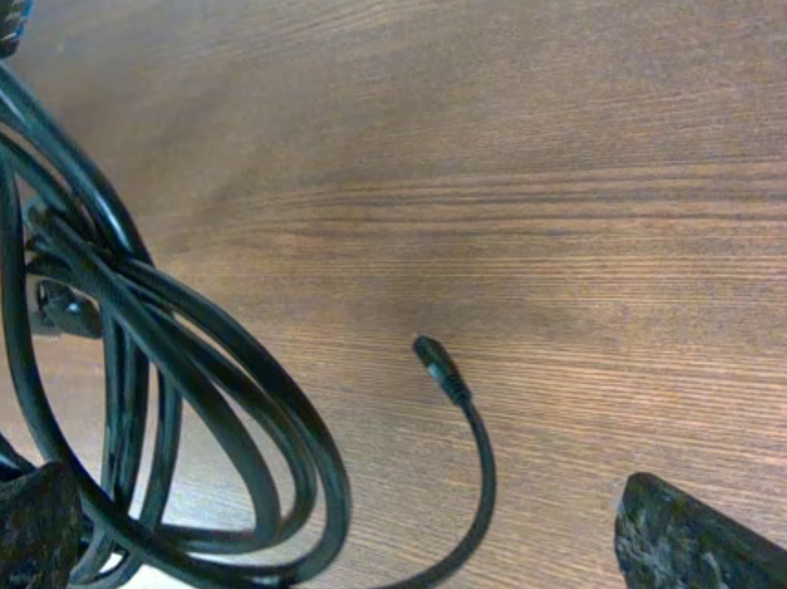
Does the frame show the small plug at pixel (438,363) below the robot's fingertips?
no
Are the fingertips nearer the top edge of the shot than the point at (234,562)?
yes
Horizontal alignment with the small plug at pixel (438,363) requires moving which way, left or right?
right
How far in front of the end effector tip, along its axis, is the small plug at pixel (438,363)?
~19.5 cm
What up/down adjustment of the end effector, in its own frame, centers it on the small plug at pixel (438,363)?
9.8 cm down
